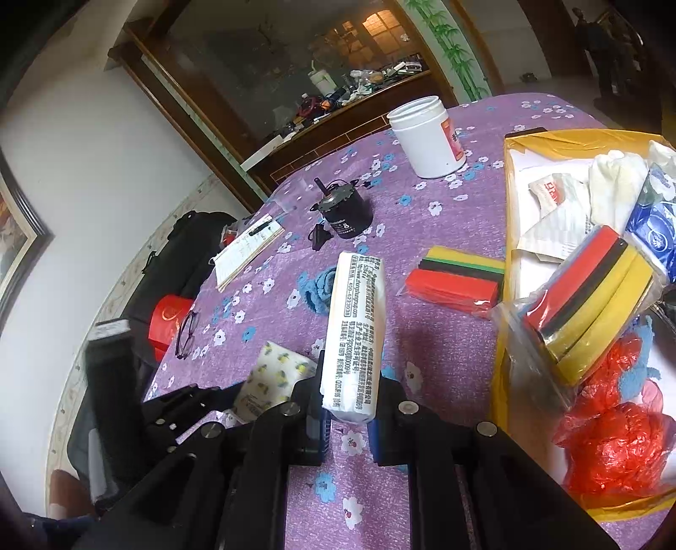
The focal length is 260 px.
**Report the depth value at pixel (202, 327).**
440 mm

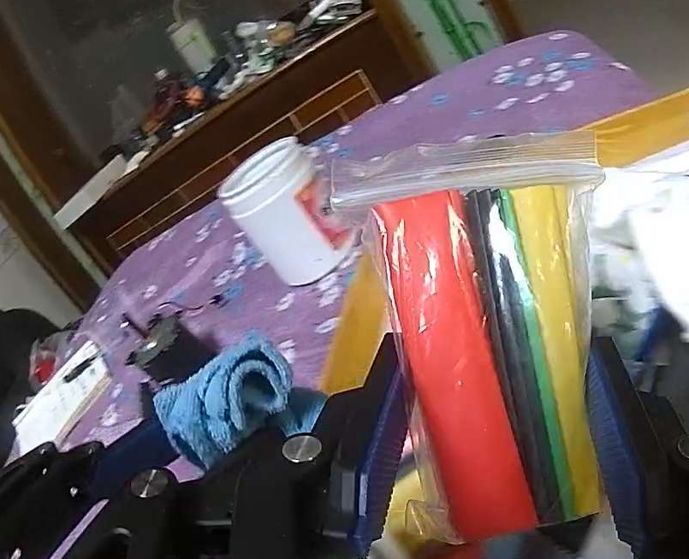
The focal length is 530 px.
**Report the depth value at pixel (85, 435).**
525 mm

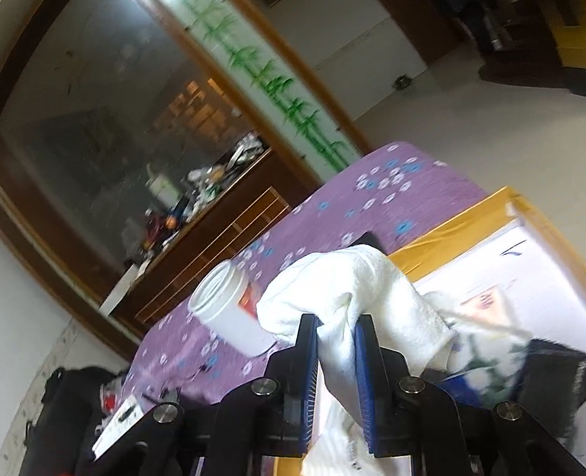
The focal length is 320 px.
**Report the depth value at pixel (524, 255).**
201 mm

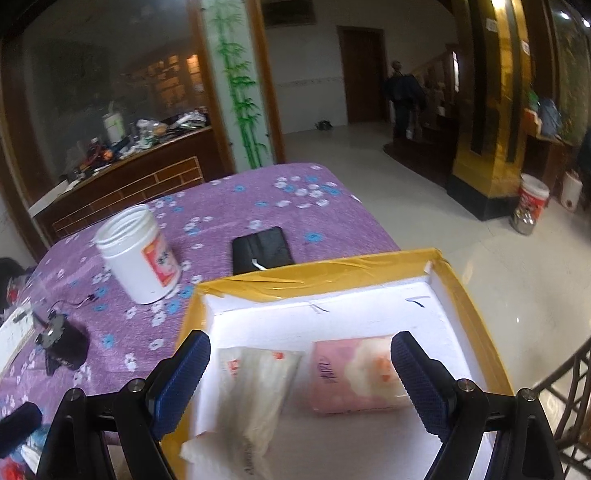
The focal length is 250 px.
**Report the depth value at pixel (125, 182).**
939 mm

